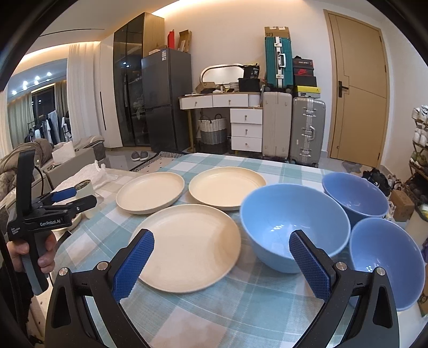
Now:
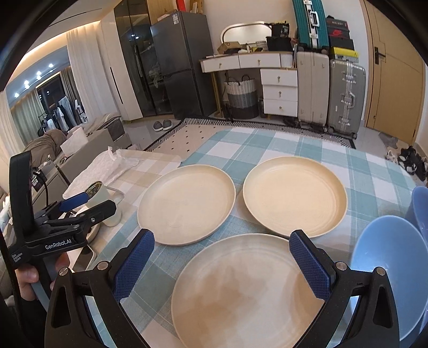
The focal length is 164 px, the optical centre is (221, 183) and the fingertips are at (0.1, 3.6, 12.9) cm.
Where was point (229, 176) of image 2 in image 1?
[183, 179]
